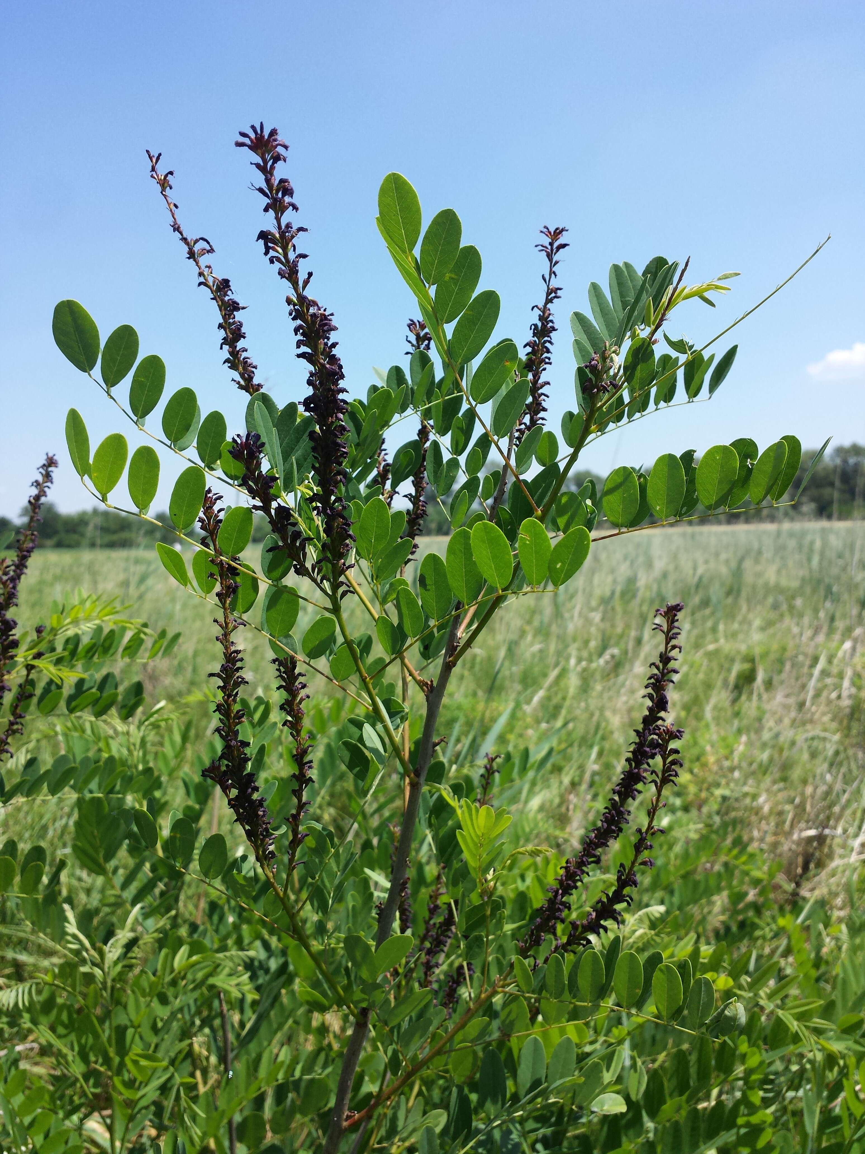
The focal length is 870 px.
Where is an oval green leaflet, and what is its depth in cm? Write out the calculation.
Pixel: (399, 211)
Opposite edges: (392, 172), (407, 252)
Size in the image = √((407 − 392)² + (252 − 172)²) = 81 px
True size ≈ 3.3 cm
Distance = focal length × true size ÷ size in the image = 870 × 3.3 ÷ 81 = 35.4 cm
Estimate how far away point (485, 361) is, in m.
0.39
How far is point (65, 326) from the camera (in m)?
0.37
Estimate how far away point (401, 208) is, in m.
0.35
